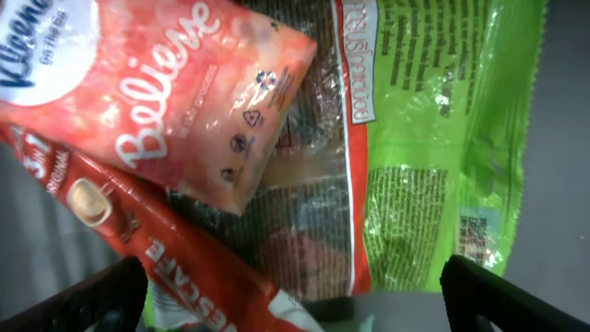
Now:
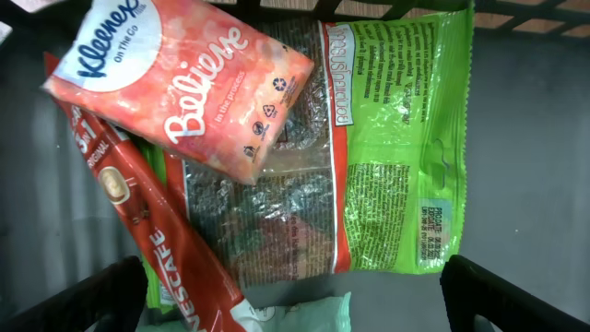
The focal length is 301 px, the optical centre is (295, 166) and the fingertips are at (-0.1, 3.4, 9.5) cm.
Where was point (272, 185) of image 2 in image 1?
[273, 199]
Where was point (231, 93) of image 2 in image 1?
[200, 98]
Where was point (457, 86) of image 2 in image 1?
[519, 65]
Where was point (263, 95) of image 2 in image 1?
[243, 97]
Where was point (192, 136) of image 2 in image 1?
[152, 159]
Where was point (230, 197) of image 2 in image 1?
[222, 215]
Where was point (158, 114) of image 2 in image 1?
[105, 132]
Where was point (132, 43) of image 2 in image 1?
[61, 37]
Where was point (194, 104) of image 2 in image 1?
[149, 116]
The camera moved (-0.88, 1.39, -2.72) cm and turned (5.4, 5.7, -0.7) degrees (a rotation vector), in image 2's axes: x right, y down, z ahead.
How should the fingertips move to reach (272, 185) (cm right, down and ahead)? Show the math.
In image 1: (273, 199)
Lens distortion: small
Corrected for the turn = (273, 199) rotated by (-5.4, -5.7, 0.7) degrees = (241, 228)
Disparity in y = 228 - 185 = 43 px
Pixels from centre = 228 - 166 = 62 px
Depth = (focal length * move down - pixels from centre * move ahead) / disparity = (301 * 1.39 - 62 * (-2.72)) / 43 = (418.39 - (-168.64)) / 43 = 587.03 / 43 = 13.7 cm
Right of the camera = (x - centre x) * depth / focal length = (272 - 295) * 13.7 / 301 = -1.0 cm
Down from the camera = (y - centre y) * depth / focal length = (185 - 166) * 13.7 / 301 = 0.9 cm
Offset = (right, down, depth) - fingertips = (-1.0, 0.9, 13.7) - (-0.1, 3.4, 9.5) = (-0.9, -2.5, 4.2) cm
Between the fingers? no
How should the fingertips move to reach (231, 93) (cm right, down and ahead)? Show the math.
In image 1: (200, 98)
Lens distortion: small
Corrected for the turn = (200, 98) rotated by (-5.4, -5.7, 0.7) degrees = (169, 124)
Disparity in x = 169 - 231 = -62 px
Pixels from centre = 169 - 295 = -126 px
Depth = (focal length * move right - pixels from centre * move ahead) / disparity = (301 * (-0.88) - (-126) * (-2.72)) / (-62) = (-264.88 - 342.72) / (-62) = -607.6 / (-62) = 9.8 cm
Right of the camera = (x - centre x) * depth / focal length = (231 - 295) * 9.8 / 301 = -2.1 cm
Down from the camera = (y - centre y) * depth / focal length = (93 - 166) * 9.8 / 301 = -2.4 cm
Offset = (right, down, depth) - fingertips = (-2.1, -2.4, 9.8) - (-0.1, 3.4, 9.5) = (-2.0, -5.8, 0.3) cm
Between the fingers? no
